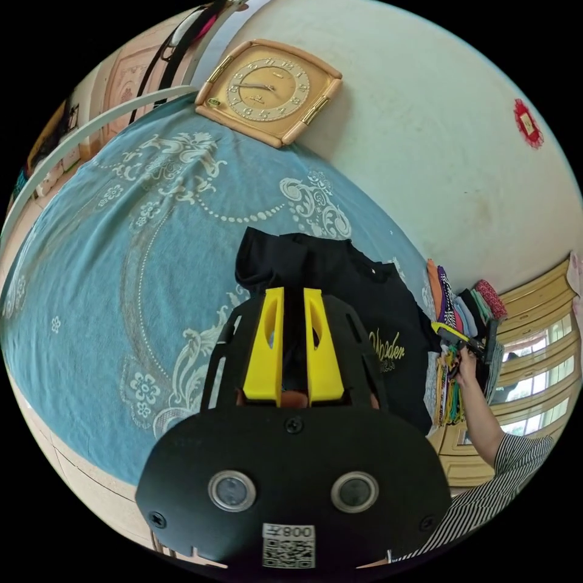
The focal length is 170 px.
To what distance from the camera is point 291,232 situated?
0.404 meters

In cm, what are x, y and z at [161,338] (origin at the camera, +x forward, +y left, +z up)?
(20.6, 19.6, -6.3)

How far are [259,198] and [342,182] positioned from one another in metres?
0.477

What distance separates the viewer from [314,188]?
1.705 ft

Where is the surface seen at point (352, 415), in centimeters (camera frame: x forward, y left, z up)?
(4.9, -2.1, -4.2)

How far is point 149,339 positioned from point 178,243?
171mm

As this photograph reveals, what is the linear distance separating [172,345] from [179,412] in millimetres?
103

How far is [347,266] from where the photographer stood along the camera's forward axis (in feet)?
1.471

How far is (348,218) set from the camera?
564 mm

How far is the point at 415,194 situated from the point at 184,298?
3.557ft

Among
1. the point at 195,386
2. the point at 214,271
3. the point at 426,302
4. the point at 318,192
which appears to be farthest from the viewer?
the point at 426,302

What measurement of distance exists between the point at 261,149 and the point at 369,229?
1.666 feet

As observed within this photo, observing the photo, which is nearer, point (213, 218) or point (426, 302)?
point (213, 218)

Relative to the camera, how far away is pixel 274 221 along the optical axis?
1.269 feet

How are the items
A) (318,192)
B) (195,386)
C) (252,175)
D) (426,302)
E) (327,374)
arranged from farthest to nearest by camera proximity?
1. (426,302)
2. (318,192)
3. (252,175)
4. (195,386)
5. (327,374)

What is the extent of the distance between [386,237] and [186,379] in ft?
2.831

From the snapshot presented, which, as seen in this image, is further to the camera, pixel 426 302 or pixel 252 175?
pixel 426 302

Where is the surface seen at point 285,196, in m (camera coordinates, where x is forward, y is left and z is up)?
(0.432, 0.022, 0.280)

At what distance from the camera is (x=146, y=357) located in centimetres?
18.4

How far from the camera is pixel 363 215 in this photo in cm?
63.5

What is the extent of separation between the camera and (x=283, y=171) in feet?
1.528

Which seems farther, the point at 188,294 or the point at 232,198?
the point at 232,198

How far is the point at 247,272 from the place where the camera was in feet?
0.972
